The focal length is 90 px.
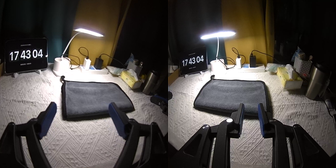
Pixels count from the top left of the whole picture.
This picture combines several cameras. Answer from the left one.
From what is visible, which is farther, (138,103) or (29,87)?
(138,103)

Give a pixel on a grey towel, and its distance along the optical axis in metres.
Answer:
(93,97), 0.343 metres

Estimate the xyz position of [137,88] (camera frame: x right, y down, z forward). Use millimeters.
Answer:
(369, 34, 503)

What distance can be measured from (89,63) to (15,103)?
422mm

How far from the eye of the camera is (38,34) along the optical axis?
0.379 meters

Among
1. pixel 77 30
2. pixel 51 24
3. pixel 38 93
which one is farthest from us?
pixel 51 24

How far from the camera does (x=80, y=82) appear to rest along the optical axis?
0.419m

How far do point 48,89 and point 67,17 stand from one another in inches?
15.59

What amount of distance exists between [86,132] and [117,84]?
12.73 inches

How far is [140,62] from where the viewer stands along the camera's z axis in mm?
596

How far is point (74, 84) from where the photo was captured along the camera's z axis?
0.392m

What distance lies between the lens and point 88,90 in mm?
366

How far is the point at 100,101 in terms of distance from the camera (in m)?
0.329

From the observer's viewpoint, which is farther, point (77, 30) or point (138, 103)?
point (138, 103)

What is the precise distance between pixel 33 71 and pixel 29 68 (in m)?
0.034

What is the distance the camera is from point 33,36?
37.3 centimetres

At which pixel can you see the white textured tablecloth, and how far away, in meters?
(20, 97), 0.251 meters

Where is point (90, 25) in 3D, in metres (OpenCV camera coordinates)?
(0.039, -0.328, 0.393)

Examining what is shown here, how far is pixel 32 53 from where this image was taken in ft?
1.227
